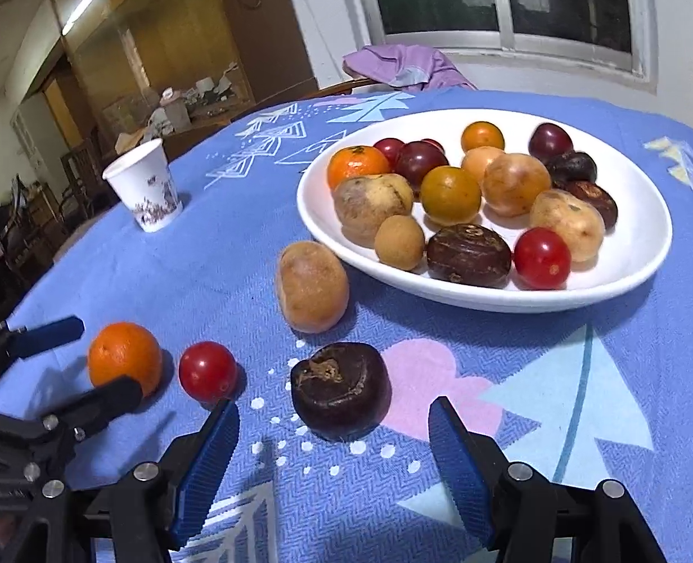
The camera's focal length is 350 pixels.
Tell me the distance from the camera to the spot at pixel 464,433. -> 3.5 inches
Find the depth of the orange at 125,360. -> 5.8 inches
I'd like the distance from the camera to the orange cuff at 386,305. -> can't see any orange cuff
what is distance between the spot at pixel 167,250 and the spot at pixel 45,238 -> 138.6 inches
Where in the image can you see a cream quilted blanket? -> no cream quilted blanket visible
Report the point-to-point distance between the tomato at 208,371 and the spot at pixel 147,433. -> 2.3 inches
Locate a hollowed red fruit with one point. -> not visible
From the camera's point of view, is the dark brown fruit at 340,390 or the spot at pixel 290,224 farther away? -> the spot at pixel 290,224
